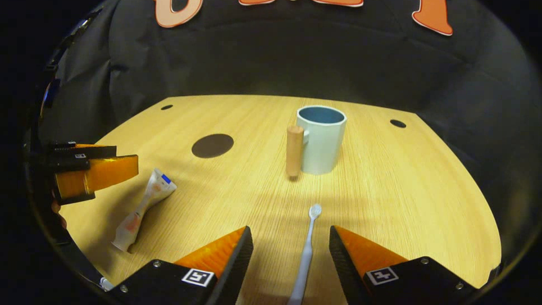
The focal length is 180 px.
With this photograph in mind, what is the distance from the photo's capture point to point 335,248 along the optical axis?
12.0cm

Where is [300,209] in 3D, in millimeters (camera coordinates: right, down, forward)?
(37, 82, 217)

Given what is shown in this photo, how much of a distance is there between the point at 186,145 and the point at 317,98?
45.4cm

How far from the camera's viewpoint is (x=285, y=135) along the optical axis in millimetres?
370

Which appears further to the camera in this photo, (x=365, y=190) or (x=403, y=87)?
(x=403, y=87)

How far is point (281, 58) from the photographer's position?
0.505m

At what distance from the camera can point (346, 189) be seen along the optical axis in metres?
0.240

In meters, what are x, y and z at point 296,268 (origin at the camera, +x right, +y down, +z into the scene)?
(0.024, 0.139, 0.152)

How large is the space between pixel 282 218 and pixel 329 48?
52.1 centimetres

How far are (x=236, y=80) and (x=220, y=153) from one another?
1.376 ft

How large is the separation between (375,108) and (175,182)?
61.0 centimetres

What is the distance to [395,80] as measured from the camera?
17.04 inches

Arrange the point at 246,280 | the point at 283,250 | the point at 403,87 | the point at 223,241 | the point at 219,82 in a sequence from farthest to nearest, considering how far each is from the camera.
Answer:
the point at 219,82 > the point at 403,87 > the point at 283,250 > the point at 246,280 > the point at 223,241

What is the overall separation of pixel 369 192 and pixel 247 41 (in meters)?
0.581

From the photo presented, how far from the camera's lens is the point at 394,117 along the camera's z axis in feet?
1.512

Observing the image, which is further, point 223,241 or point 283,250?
point 283,250

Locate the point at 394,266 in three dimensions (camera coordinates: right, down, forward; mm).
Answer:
(63, 69, 60)

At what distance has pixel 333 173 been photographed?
270 millimetres

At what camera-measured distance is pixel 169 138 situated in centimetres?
39.4

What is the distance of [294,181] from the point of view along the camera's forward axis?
259mm

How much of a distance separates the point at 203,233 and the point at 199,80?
0.668 metres

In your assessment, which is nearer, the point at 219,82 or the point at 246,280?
the point at 246,280

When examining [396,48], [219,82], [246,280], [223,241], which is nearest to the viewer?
[223,241]
